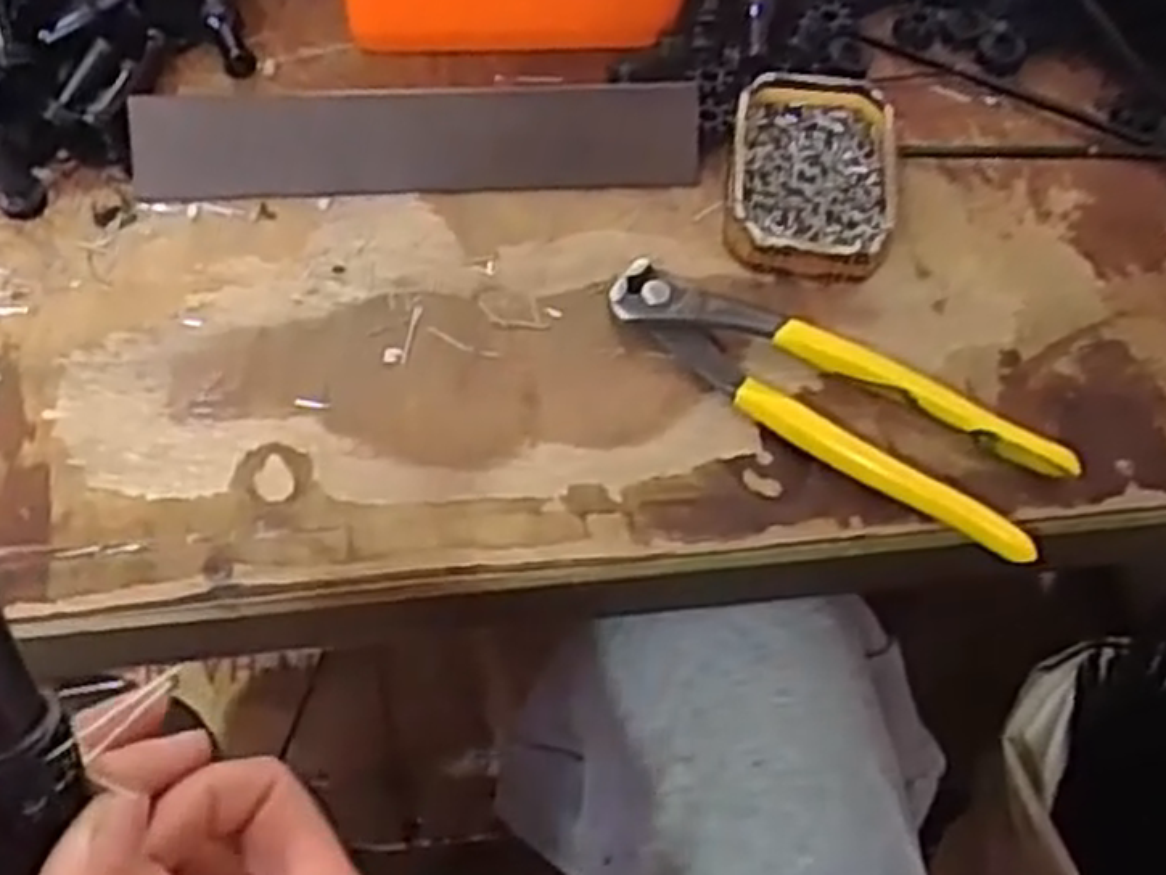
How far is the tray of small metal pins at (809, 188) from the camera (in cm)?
47.0
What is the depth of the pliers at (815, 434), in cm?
42.4
